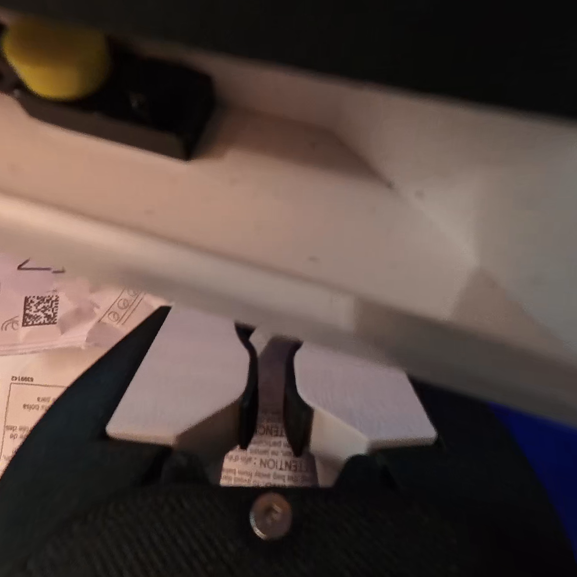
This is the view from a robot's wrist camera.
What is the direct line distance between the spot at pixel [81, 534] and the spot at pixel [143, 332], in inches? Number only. 1.7
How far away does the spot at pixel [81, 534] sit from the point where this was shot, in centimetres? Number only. 4.8
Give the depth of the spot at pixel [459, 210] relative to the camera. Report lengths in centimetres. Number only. 2.5
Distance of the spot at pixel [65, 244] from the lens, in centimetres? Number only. 2.7
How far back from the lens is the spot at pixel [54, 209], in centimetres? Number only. 2.4
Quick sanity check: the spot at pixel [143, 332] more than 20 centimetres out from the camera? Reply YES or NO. NO.
